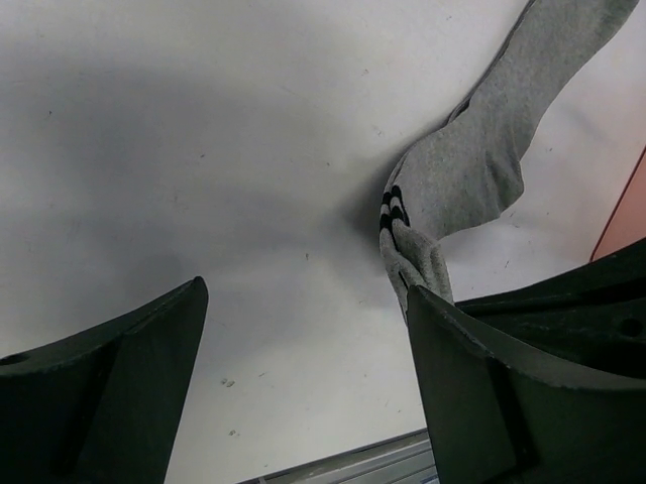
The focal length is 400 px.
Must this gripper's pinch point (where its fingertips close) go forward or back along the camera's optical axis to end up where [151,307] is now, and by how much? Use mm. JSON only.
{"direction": "back", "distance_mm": 36}

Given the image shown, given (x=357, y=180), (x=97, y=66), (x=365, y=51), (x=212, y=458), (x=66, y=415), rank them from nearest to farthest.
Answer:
(x=66, y=415) < (x=97, y=66) < (x=365, y=51) < (x=357, y=180) < (x=212, y=458)

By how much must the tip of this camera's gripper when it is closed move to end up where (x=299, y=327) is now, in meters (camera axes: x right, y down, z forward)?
(-0.007, 0.032, 0.088)

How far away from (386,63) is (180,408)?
18.0 cm

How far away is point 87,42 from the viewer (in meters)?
0.130

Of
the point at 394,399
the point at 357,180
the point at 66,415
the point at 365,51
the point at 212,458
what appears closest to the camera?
the point at 66,415

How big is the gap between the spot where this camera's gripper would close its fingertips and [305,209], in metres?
0.068

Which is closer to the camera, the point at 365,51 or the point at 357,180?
the point at 365,51

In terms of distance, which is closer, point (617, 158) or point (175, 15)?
point (175, 15)

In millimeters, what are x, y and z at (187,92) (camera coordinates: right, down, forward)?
(-52, -59, 153)

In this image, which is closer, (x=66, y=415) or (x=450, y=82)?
(x=66, y=415)

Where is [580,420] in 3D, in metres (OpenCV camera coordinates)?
(0.034, 0.023, 0.051)

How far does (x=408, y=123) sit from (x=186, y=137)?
0.410 feet

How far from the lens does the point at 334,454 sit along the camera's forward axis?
1.035ft

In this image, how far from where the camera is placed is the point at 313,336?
248mm

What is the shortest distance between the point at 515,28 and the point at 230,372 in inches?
10.62

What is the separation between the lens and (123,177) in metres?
0.152

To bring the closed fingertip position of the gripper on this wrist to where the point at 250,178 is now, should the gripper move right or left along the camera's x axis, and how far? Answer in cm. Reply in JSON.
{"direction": "left", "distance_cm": 2.7}

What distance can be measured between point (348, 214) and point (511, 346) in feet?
0.476

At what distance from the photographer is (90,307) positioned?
163mm

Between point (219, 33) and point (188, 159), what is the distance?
0.050m

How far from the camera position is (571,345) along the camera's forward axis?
171mm

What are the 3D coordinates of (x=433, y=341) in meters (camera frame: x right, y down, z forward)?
(0.033, 0.028, 0.115)

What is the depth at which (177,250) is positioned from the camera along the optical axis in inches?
6.91

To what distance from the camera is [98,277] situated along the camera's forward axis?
0.527 feet

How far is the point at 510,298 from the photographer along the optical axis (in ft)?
0.602

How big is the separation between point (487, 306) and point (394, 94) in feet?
0.389
